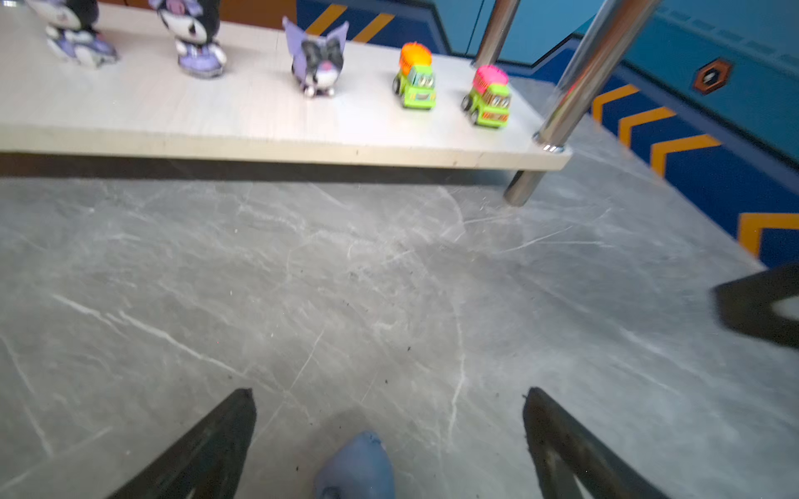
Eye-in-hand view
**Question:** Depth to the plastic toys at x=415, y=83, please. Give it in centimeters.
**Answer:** 23.7 cm, roughly.

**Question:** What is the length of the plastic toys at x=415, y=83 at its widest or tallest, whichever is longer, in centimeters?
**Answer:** Maybe 5.5 cm.

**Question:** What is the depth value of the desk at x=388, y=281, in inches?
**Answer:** 8.5 in.

